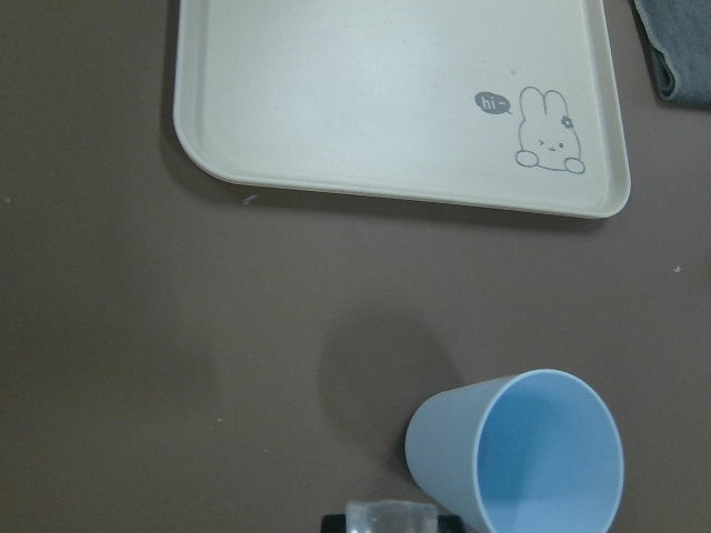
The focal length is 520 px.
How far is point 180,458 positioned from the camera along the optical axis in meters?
0.238

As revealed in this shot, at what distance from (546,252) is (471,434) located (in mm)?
173

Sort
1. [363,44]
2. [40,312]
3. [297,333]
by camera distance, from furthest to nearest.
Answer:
[363,44] > [297,333] > [40,312]

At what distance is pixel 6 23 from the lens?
251mm

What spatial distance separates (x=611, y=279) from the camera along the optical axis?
356 mm

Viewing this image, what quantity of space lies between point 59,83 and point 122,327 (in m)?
0.125

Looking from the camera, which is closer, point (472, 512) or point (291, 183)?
point (472, 512)

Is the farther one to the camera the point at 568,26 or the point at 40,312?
the point at 568,26

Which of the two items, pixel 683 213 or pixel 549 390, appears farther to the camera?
pixel 683 213

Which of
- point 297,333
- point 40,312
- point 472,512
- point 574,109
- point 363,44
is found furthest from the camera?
point 574,109

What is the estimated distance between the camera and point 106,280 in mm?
243

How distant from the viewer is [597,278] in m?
0.352

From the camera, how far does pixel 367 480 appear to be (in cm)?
26.7

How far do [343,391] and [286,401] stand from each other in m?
0.031

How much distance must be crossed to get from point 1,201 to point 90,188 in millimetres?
37

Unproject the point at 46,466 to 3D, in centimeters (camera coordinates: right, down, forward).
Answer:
(-13.2, 8.4, 21.9)

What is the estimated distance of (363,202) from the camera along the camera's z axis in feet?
0.986

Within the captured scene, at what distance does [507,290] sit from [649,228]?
141mm

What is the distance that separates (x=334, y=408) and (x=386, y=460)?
39 mm

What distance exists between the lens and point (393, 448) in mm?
275

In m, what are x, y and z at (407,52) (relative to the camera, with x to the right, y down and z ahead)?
(0.033, -0.140, 0.334)

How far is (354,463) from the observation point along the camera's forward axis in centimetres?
26.6

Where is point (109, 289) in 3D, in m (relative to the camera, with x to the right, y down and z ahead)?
(-0.116, 0.009, 0.242)
